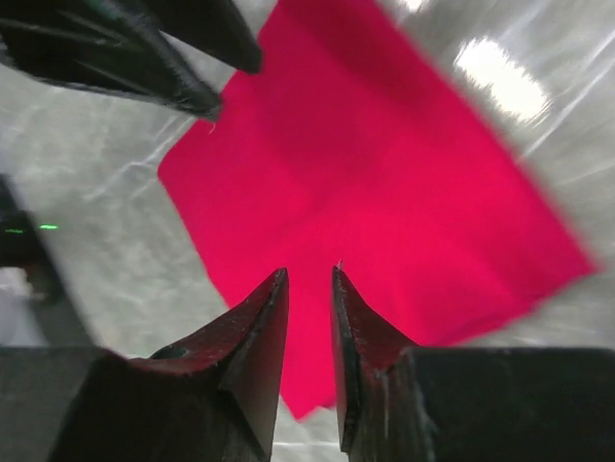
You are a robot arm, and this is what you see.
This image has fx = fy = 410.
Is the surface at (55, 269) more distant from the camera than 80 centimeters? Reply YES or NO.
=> NO
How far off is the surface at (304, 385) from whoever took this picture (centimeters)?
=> Roughly 31.2 centimeters from the viewpoint.
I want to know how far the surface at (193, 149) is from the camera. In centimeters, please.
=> It's about 34.6 centimeters away.
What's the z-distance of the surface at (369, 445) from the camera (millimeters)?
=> Somewhere near 65 millimeters.
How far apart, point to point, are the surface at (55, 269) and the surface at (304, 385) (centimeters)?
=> Roughly 39.5 centimeters in a straight line.
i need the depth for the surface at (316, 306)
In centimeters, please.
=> Estimated at 29.5 centimeters.
